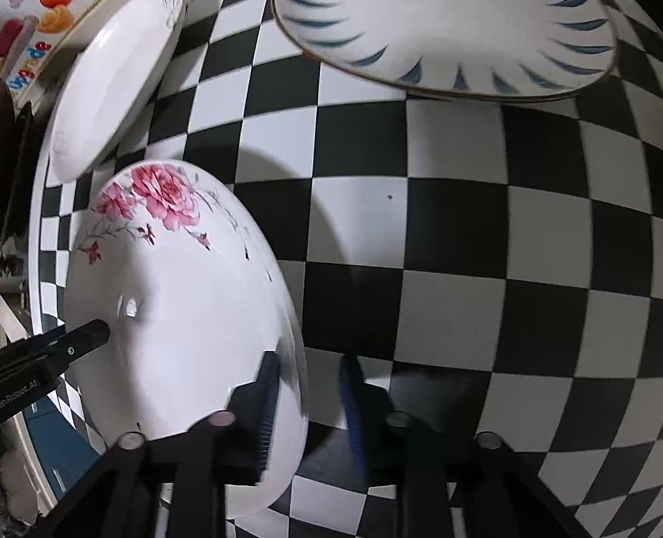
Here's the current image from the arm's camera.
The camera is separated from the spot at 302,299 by 0.137 m.
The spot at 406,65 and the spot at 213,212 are 0.113 m apart.
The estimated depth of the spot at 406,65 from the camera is 0.112 m.
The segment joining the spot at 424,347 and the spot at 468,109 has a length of 0.107 m.
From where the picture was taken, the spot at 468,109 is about 0.112 m away.
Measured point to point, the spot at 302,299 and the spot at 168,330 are 0.090 m apart.
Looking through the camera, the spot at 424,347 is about 0.120 m away.
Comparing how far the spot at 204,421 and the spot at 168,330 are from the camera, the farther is the spot at 168,330.
